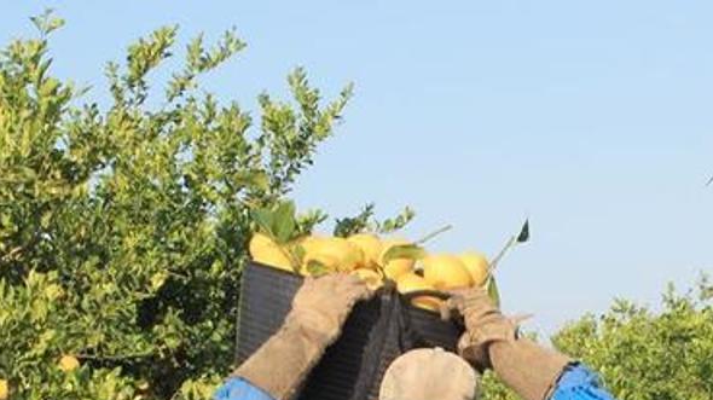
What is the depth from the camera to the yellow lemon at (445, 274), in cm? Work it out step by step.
Opposite edges: (422, 272), (470, 272)
Actual size parallel to the image plane ~ 7.8 cm
Size in the image = 470 - 422 = 48 px
Focal length ~ 1910 px
Depth = focal length * actual size / size in the image = 1910 * 7.8 / 48 = 310.4 cm
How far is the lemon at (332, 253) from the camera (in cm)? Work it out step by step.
Opposite edges: (302, 257), (361, 252)
Actual size parallel to the image plane ~ 9.8 cm
Size in the image = sqrt((361 - 302)**2 + (257 - 252)**2) = 59 px
Depth = focal length * actual size / size in the image = 1910 * 9.8 / 59 = 317.3 cm
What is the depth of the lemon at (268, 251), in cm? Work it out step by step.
Opposite edges: (247, 245), (292, 257)
Actual size parallel to the image plane ~ 8.1 cm
Size in the image = sqrt((292 - 247)**2 + (257 - 245)**2) = 47 px
Depth = focal length * actual size / size in the image = 1910 * 8.1 / 47 = 329.2 cm
